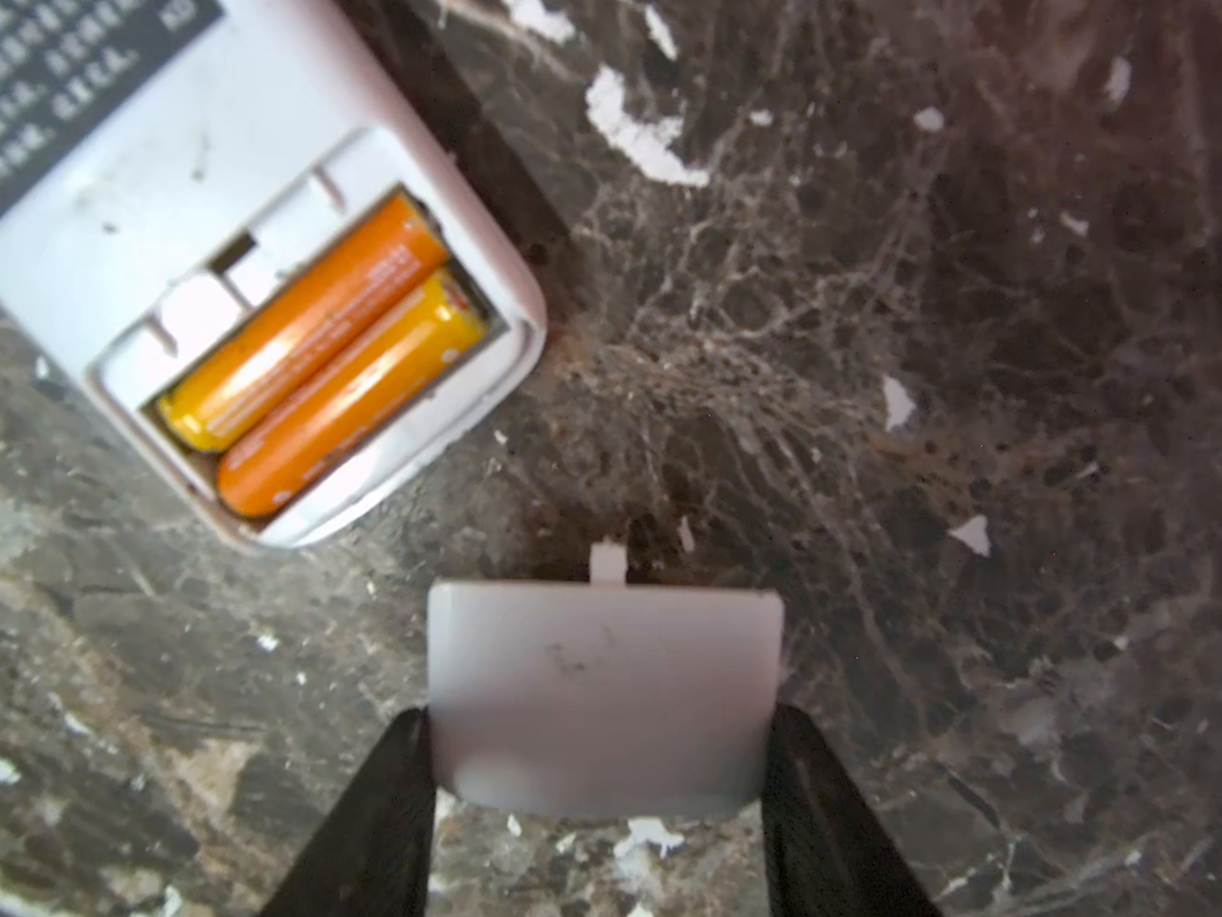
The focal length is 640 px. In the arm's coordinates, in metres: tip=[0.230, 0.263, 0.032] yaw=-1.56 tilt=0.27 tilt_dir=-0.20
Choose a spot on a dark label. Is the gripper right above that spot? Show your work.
Dark label: at (92, 3)
Where the gripper would land: (584, 747)
Offset right in the picture ~ -0.053 m
Offset up in the picture ~ 0.093 m
Picture right, in the arm's axes = (cos(yaw), sin(yaw)) = (cos(-1.56), sin(-1.56)) = (0.011, -1.000)
Picture up, in the arm's axes = (-sin(yaw), cos(yaw)) = (1.000, 0.011)
Move = offset right * picture right + offset up * picture up = -0.053 * (0.011, -1.000) + 0.093 * (1.000, 0.011) = (0.092, 0.054) m
Goal = tip + move = (0.230, 0.263) + (0.092, 0.054) = (0.322, 0.317) m
Length of the move = sqrt(0.092**2 + 0.054**2) = 0.107 m
Lined up (within 0.02 m)? 0.107 >= 0.02, so no
